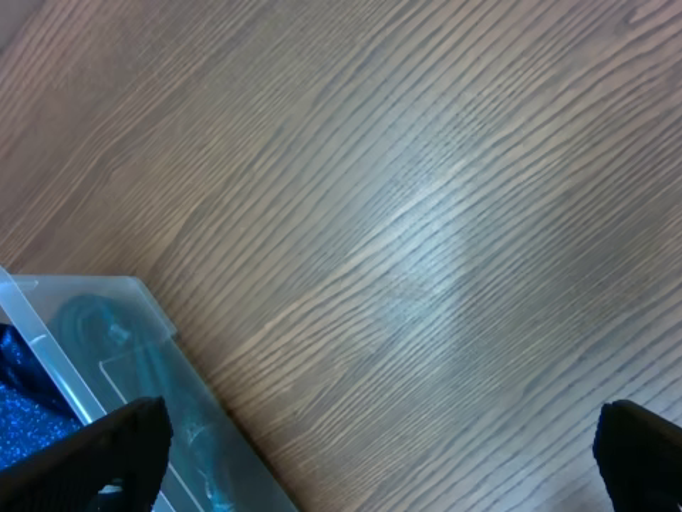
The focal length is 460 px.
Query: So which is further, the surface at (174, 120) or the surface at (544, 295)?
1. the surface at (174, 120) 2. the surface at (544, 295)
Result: 1.
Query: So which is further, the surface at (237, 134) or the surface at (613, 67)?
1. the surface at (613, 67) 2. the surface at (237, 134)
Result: 2.
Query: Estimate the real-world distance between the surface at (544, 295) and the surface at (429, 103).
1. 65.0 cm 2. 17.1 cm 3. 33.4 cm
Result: 2.
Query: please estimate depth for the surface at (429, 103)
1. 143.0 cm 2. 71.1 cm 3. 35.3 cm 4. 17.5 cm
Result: 3.
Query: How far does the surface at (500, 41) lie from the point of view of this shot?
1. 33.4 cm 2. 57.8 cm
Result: 1.
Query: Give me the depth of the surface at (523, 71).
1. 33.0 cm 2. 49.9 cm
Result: 1.
